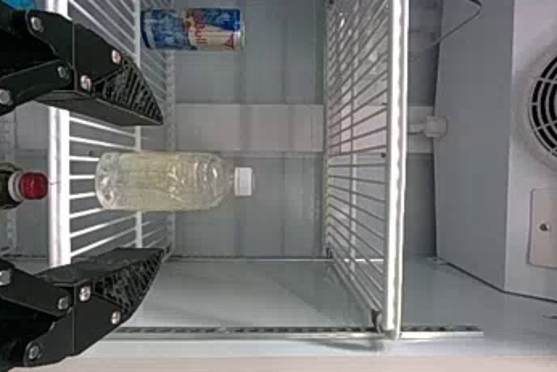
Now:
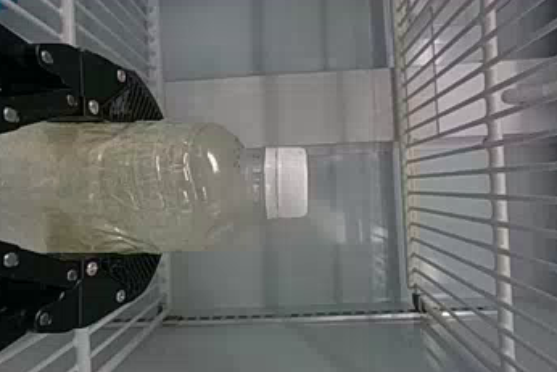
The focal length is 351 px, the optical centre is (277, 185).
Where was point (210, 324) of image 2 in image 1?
[199, 260]
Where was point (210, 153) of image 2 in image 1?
[214, 169]
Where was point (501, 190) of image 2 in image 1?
[353, 189]
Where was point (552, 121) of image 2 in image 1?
[420, 146]
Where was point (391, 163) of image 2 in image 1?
[321, 166]
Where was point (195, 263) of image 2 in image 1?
[191, 223]
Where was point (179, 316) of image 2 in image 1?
[180, 255]
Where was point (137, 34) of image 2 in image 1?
[159, 70]
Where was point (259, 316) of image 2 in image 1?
[231, 256]
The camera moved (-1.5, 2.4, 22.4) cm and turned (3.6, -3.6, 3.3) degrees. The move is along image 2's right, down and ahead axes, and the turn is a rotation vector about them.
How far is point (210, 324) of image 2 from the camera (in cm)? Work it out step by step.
Same point in image 1: (199, 260)
Lens distortion: small
With the camera's turn undone = (199, 260) rotated by (-3.6, 3.6, -3.3) degrees = (226, 286)
Disparity in y = 286 - 324 = -38 px
Pixels from centre = 286 - 185 = 101 px
Depth = (focal length · move down - pixels from centre · move ahead) / disparity = (351 · 2.4 - 101 · 22.4) / (-38) = (842.4 - 2262.4) / (-38) = -1420 / (-38) = 37.4 cm
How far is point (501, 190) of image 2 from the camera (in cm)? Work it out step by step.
Same point in image 1: (353, 189)
Lens distortion: small
With the camera's turn undone = (353, 189) rotated by (-3.6, 3.6, -3.3) degrees = (377, 206)
Disparity in x = 377 - 501 = -124 px
Pixels from centre = 377 - 277 = 100 px
Depth = (focal length · move right - pixels from centre · move ahead) / disparity = (351 · (-1.5) - 100 · 22.4) / (-124) = (-526.5 - 2240) / (-124) = -2766.5 / (-124) = 22.3 cm
